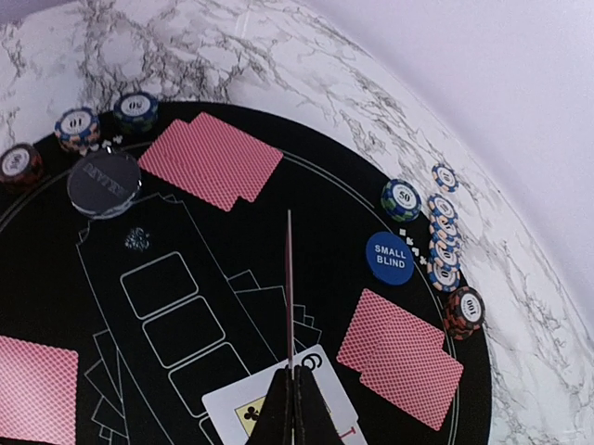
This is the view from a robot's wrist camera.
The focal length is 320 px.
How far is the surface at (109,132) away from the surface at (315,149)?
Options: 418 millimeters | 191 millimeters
191 millimeters
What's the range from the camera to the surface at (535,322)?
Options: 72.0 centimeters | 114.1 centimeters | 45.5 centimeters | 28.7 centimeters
28.7 centimeters
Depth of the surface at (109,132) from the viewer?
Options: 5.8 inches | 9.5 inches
9.5 inches
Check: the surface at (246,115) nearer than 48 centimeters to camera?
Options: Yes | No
Yes
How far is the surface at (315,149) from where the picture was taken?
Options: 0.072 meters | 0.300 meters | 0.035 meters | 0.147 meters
0.300 meters
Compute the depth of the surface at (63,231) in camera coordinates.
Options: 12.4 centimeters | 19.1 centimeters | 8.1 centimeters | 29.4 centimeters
19.1 centimeters
